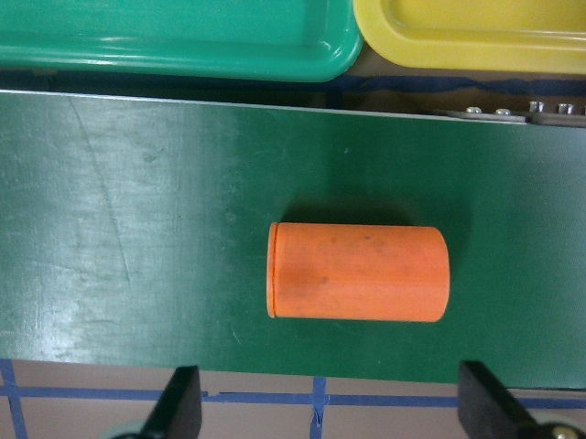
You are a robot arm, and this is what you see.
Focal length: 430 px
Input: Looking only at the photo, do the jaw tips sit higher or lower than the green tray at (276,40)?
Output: In the photo, the jaw tips appear lower than the green tray at (276,40).
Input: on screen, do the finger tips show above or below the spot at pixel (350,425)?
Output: In the shot, the finger tips are above the spot at pixel (350,425).
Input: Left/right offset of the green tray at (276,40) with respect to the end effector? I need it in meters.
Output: Looks like 0.024 meters left.
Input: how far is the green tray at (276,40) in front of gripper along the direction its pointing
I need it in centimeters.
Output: It's 11.4 centimeters.
